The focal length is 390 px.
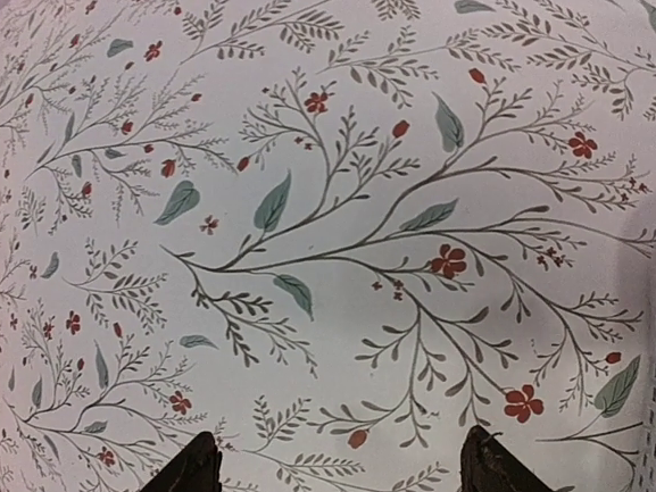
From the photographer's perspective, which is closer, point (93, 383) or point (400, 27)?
point (400, 27)

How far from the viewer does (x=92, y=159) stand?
0.783ft

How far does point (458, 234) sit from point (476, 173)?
31 mm

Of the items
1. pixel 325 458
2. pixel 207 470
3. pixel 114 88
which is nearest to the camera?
pixel 207 470

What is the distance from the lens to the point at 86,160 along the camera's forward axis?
0.240 meters

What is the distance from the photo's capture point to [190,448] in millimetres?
81

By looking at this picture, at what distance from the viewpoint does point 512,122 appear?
0.167 m

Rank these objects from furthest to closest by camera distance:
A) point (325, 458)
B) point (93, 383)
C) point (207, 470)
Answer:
point (93, 383) → point (325, 458) → point (207, 470)

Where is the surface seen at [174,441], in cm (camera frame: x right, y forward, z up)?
(-9.0, 19.5, -11.4)

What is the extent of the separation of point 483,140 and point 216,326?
164 millimetres

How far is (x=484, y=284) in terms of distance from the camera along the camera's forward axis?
0.163m

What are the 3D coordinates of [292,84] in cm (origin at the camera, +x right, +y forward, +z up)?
(-2.0, 20.1, 8.9)

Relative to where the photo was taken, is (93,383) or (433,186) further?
(93,383)

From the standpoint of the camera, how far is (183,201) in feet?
0.690

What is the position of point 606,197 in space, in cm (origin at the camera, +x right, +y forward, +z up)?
(13.2, 15.1, 2.4)

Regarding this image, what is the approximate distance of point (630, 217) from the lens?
146mm

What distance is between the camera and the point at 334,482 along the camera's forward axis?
0.169 m

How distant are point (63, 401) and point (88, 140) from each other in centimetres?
19.4

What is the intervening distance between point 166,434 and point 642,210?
285mm

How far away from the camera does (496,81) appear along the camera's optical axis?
171 millimetres

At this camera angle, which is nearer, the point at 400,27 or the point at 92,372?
the point at 400,27

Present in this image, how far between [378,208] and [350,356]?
70 mm

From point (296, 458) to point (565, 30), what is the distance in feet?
0.889
